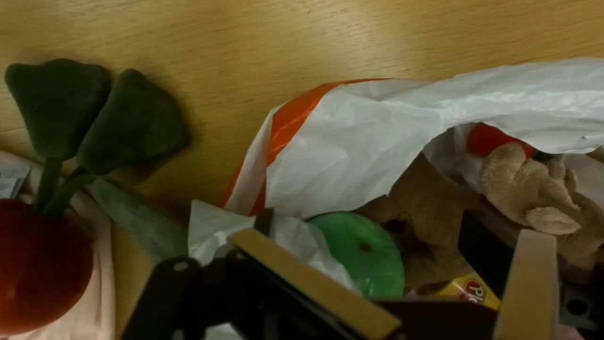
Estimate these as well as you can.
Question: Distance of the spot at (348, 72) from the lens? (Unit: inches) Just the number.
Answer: 10.8

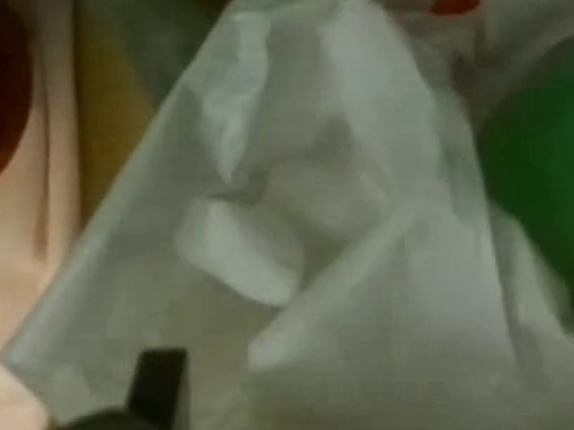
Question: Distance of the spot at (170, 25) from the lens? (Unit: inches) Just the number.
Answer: 10.0

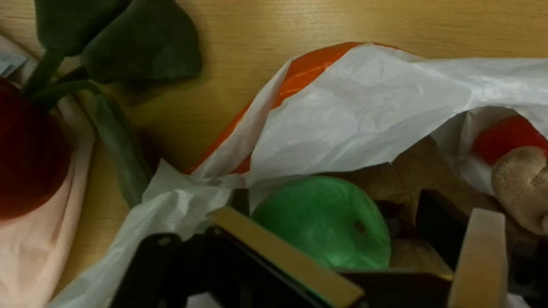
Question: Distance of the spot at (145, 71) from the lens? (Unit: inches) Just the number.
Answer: 8.5

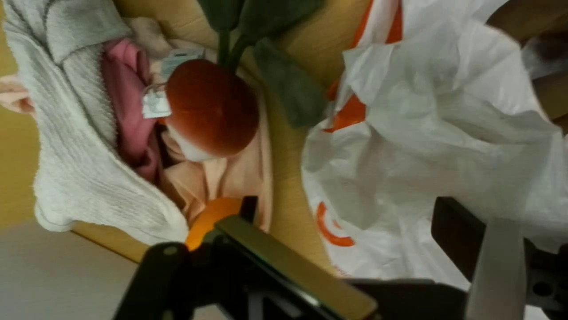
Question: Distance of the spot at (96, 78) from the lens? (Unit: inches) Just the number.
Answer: 11.1

